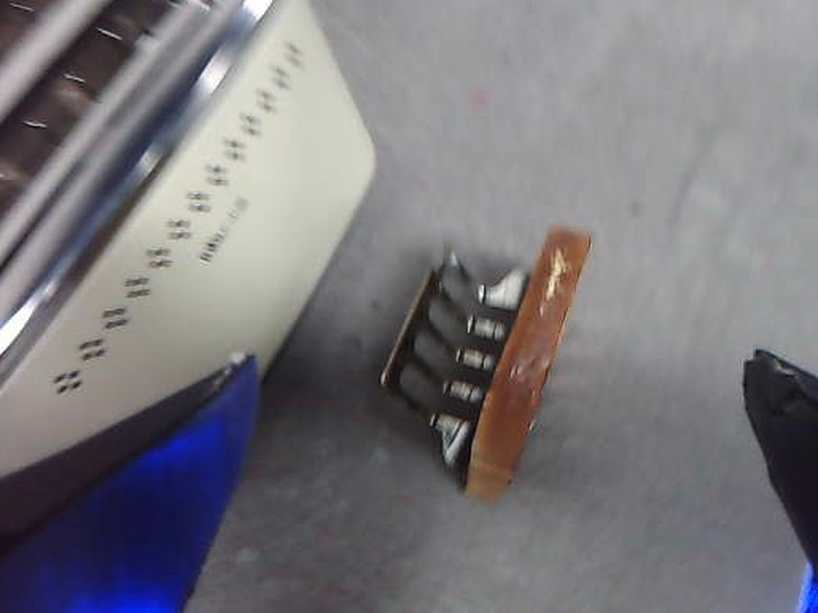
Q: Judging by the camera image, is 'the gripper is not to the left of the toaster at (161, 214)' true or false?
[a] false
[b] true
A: [b] true
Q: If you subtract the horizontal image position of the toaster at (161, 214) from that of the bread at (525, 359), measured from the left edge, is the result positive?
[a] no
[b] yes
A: [b] yes
